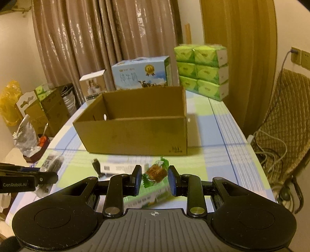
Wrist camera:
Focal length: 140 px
What's the distance from my viewpoint to the small candy at x=156, y=173?
1. 13.2 centimeters
2. 36.7 centimeters
3. 22.0 centimeters
4. 7.9 centimeters
1
Which is nearest the camera out of the point at x=79, y=75 and the white barcoded packet at x=118, y=168?
1. the point at x=79, y=75
2. the white barcoded packet at x=118, y=168
2
Distance from the cardboard box at x=135, y=136 to the green flat box at x=146, y=199?
1. 12.1 centimeters
2. 17.2 centimeters
2
